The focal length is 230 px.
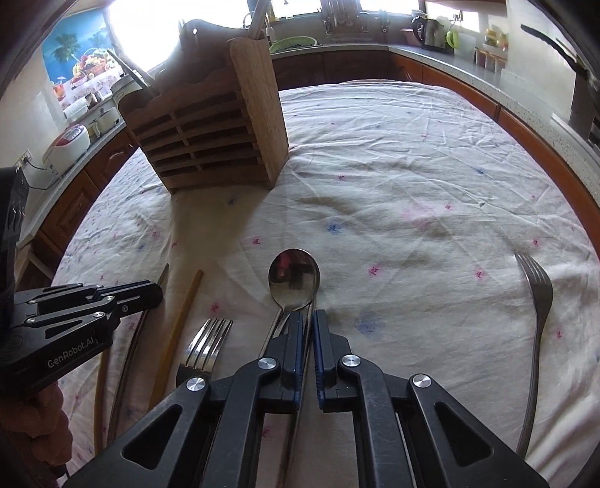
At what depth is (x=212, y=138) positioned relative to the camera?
0.171m

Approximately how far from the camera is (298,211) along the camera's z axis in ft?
0.598

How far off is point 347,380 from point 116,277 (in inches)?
9.37

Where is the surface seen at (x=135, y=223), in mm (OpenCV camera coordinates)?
(-207, -41, 224)

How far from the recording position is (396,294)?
129 millimetres

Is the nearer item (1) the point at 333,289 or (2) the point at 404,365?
(2) the point at 404,365

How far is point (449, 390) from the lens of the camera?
9.0 cm

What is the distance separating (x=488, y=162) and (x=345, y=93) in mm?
288

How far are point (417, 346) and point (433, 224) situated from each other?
0.092 metres

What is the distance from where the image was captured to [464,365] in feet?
0.315

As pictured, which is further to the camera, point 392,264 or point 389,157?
point 389,157

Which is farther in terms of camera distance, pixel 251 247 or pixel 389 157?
pixel 389 157

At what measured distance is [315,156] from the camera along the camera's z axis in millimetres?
226

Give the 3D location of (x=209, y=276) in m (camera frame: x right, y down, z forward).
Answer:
(-0.070, 0.014, 0.160)

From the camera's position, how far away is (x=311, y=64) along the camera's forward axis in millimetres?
922

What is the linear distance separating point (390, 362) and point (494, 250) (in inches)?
4.57

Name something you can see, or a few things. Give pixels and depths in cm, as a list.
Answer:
- spoon (293,280): 13.3 cm
- flowered tablecloth (394,169): 19.5 cm

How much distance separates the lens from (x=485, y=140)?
0.697 feet
